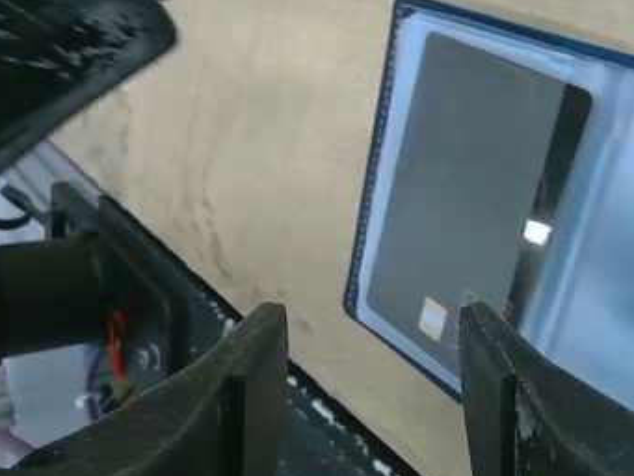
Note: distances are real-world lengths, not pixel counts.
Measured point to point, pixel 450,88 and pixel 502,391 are 11.0 cm apart.
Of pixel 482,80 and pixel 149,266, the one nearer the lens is pixel 482,80.
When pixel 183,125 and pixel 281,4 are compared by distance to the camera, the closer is pixel 281,4.
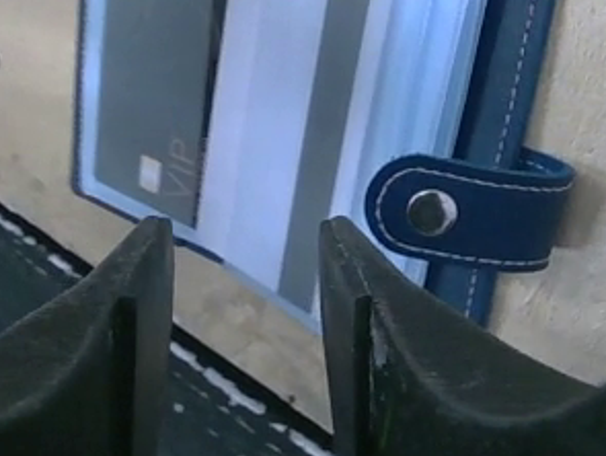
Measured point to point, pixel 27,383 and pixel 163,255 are 5.0 cm apart.
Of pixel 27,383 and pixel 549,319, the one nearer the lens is pixel 27,383.
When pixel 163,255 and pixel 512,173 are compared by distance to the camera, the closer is pixel 163,255.
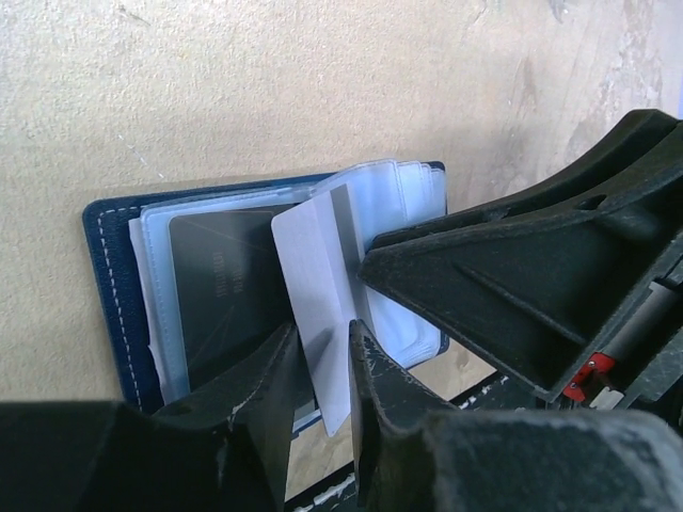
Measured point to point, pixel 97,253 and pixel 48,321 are 2.3 cm apart.
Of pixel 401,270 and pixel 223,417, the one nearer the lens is pixel 223,417.
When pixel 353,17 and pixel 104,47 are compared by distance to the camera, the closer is pixel 104,47.
